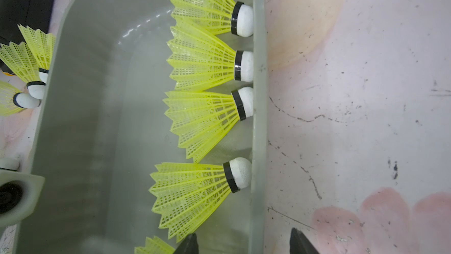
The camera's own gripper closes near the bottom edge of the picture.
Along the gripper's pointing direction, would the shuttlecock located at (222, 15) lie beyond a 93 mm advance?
yes
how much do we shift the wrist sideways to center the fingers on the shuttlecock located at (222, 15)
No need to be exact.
left: 22 mm
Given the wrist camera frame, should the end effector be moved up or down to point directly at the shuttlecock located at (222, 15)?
up
